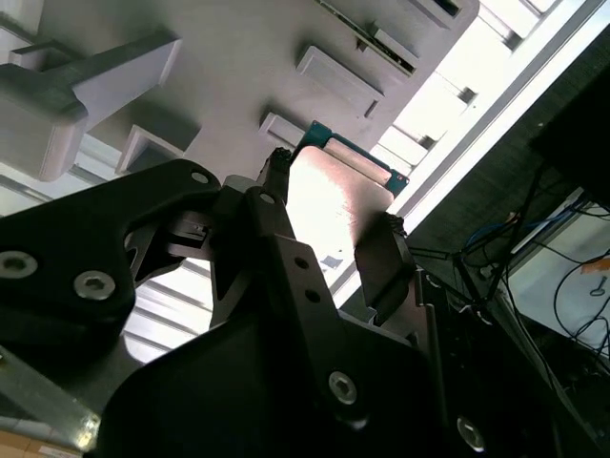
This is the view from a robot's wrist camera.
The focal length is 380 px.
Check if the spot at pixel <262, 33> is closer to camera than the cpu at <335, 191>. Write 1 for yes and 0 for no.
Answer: 0
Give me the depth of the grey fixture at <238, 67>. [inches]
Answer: It's about 9.4 inches away.
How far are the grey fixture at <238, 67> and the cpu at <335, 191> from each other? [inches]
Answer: Estimated: 5.5 inches.
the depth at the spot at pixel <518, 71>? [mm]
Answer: 244 millimeters.
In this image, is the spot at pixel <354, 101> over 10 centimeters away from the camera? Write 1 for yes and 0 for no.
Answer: 1
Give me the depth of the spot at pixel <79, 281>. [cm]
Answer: Close to 6.4 centimeters.
